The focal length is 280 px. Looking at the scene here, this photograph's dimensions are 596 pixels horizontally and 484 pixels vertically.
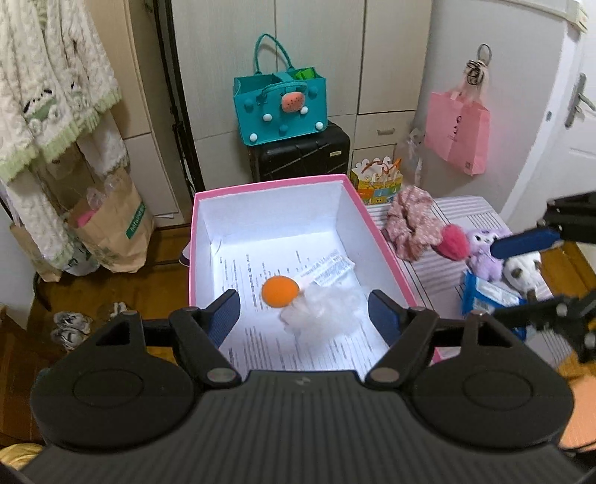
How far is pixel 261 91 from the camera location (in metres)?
0.763

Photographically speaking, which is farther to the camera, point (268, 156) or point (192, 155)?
point (192, 155)

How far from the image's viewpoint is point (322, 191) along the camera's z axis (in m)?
0.386

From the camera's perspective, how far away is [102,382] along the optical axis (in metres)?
0.046

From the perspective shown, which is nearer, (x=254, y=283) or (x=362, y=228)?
(x=362, y=228)

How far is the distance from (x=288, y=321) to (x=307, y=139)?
75.0 cm

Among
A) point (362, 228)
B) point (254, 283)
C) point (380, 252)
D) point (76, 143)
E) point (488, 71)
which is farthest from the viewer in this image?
point (76, 143)

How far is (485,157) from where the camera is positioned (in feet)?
2.851

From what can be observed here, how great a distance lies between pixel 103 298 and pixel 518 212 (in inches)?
74.29

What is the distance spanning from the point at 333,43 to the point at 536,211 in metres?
1.120

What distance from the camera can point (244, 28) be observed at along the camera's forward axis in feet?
2.466

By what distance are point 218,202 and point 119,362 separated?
1.046 ft

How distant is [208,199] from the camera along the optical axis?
1.162 ft

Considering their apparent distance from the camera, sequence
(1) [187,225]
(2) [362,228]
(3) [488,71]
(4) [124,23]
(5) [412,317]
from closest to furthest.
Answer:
(5) [412,317] < (2) [362,228] < (4) [124,23] < (3) [488,71] < (1) [187,225]

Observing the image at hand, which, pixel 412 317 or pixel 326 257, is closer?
pixel 412 317

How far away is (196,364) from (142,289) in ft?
4.197

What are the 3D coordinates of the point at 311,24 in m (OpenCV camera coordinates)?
(0.037, -0.745, 0.809)

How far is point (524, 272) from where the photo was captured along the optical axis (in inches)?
13.21

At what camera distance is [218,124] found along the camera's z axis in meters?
0.980

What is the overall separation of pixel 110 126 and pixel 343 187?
99.9 cm

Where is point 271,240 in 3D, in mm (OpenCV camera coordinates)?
(-47, 16, 435)

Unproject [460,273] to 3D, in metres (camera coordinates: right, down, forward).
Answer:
(0.259, 0.070, 0.397)

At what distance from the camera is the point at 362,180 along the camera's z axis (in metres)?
1.331
